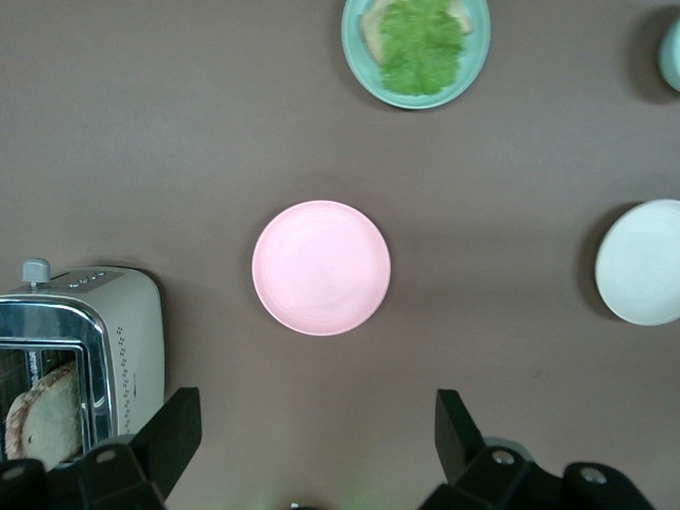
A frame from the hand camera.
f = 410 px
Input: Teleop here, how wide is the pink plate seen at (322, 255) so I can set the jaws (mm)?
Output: 200mm
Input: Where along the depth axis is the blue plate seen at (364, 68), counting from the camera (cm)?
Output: 55.2cm
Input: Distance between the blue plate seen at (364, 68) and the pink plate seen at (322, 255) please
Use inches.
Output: 10.4in
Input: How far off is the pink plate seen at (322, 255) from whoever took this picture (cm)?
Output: 60.7cm
